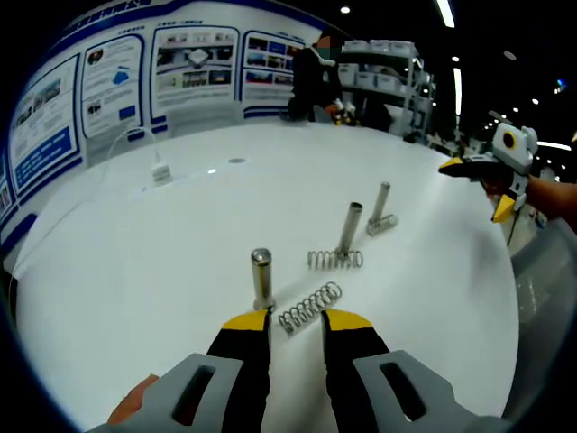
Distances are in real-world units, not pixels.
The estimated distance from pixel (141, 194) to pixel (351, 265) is 0.351 m.
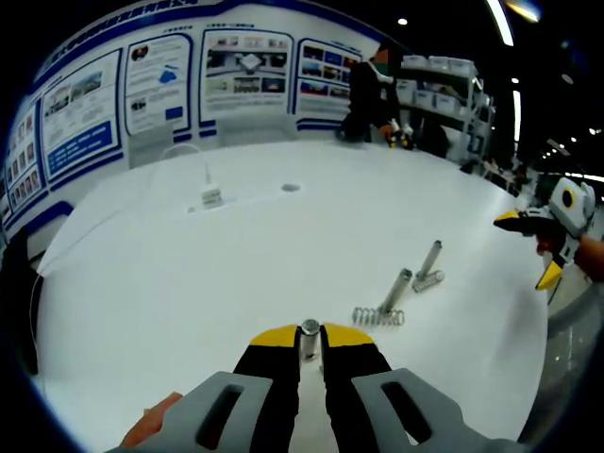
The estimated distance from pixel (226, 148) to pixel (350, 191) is 0.637 m.
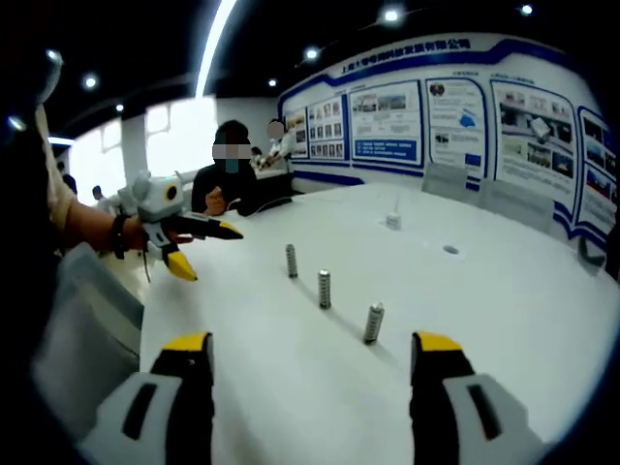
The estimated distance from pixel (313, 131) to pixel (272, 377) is 3.842 m.
